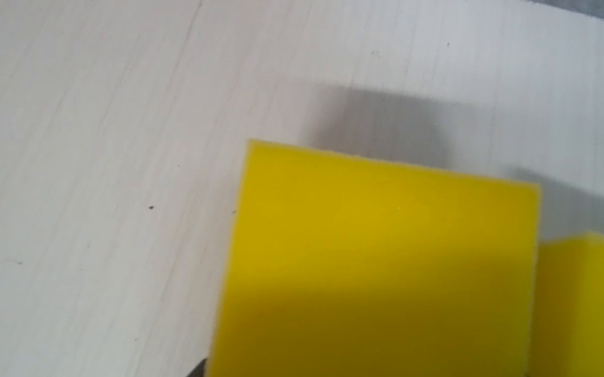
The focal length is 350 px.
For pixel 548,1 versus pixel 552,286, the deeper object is pixel 548,1.
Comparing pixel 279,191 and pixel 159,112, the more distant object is pixel 159,112.
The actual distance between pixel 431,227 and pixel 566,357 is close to 5.6 centimetres.
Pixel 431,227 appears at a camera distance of 7.5 centimetres.
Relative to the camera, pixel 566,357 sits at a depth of 8.5 centimetres.
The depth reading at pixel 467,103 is 13.0 centimetres.
